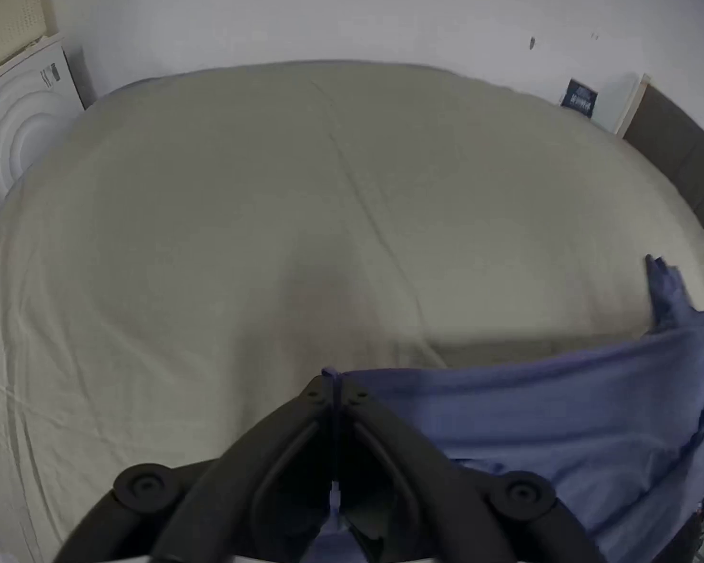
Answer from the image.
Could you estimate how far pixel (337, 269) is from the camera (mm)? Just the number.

209

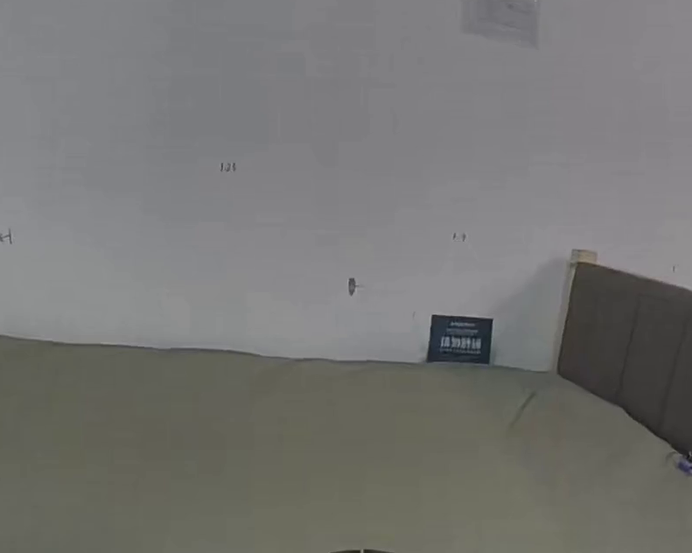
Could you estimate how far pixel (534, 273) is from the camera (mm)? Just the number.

1320

